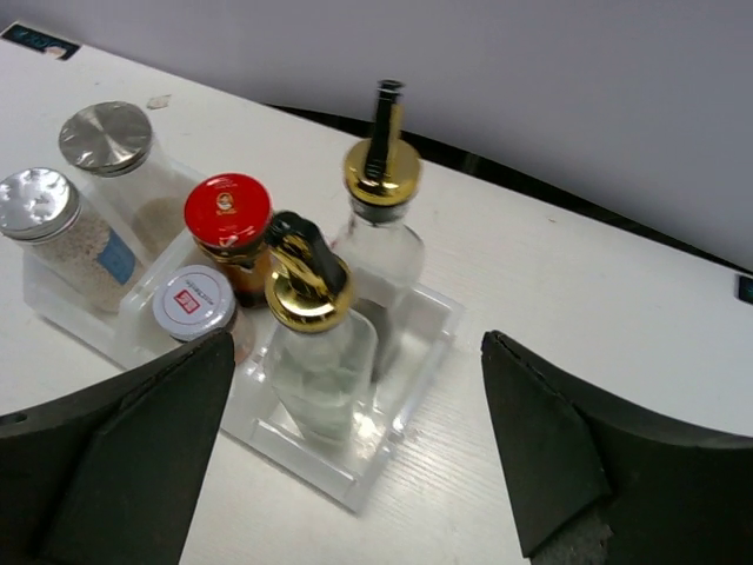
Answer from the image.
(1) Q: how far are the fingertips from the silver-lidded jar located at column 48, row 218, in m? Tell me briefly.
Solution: About 0.293 m.
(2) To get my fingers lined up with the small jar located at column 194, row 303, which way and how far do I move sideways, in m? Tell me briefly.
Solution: Just about 0.136 m to the left.
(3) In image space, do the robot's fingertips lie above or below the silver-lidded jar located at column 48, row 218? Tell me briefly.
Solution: In the picture, the robot's fingertips are below the silver-lidded jar located at column 48, row 218.
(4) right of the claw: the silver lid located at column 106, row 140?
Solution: No
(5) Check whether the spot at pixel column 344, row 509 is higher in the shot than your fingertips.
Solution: No.
